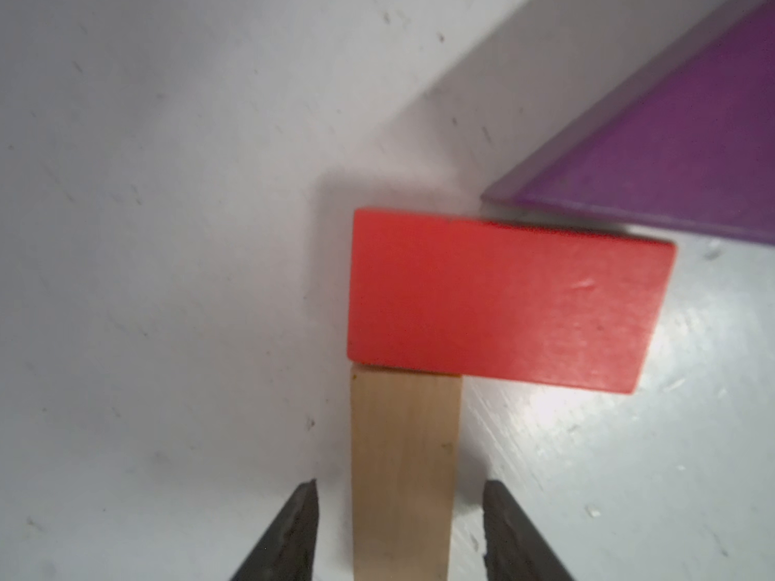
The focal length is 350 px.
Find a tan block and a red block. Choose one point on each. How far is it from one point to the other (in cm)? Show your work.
Tan block: at (403, 471), depth ≈ 8.2 cm
Red block: at (501, 300), depth ≈ 6.8 cm
Difference across the image ≈ 4.2 cm
Depth difference = 8.2 − 6.8 = 1.4 cm
Distance = √(difference across the image² + depth difference²) = √(4.2² + 1.4²) = 4.4 cm
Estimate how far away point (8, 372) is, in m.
0.10
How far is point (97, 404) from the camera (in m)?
0.10
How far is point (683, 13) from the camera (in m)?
0.06
